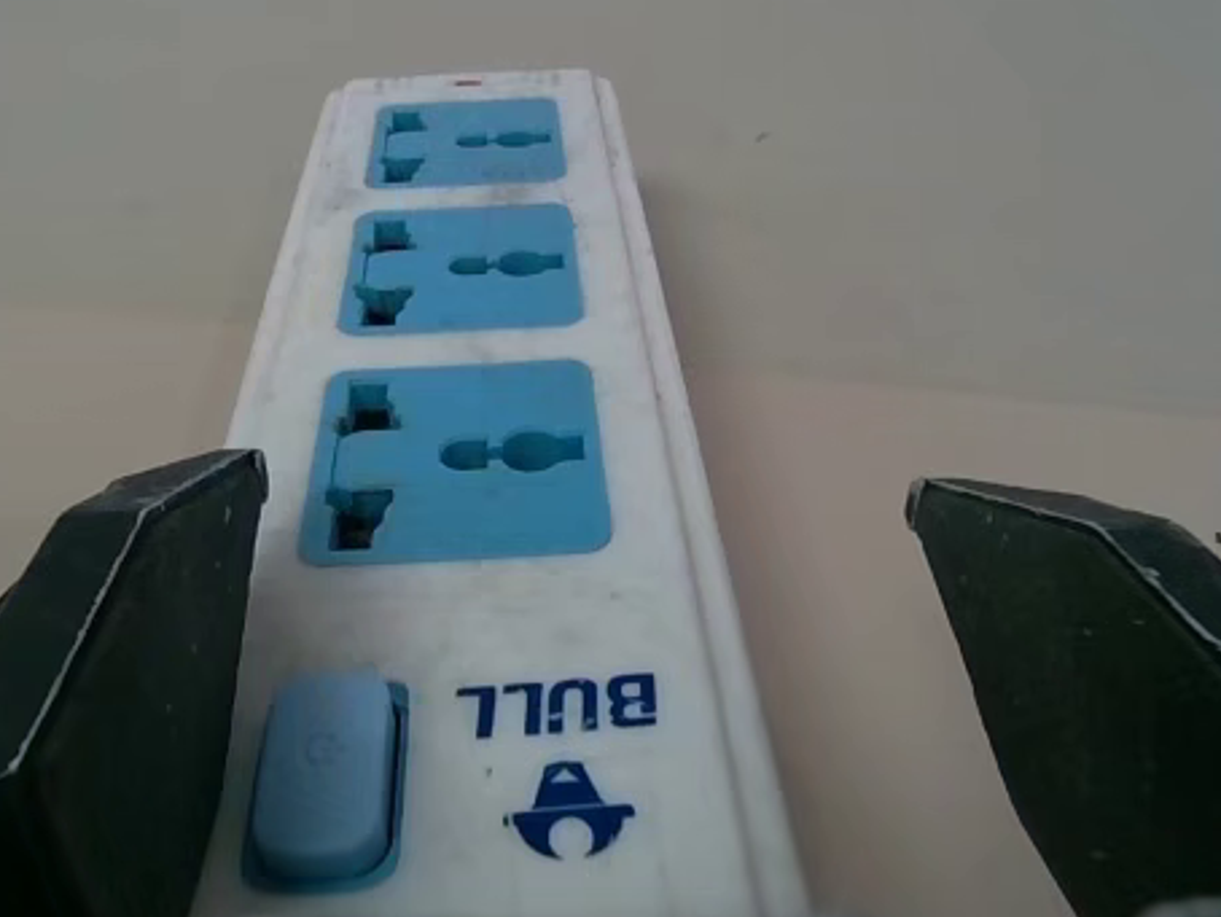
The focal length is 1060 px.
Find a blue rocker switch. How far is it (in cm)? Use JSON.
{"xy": [326, 775], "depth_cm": 8.6}
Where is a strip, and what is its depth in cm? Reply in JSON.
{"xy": [700, 563], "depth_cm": 10.5}
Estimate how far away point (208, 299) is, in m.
0.197
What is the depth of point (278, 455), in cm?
11.8
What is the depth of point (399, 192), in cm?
16.4
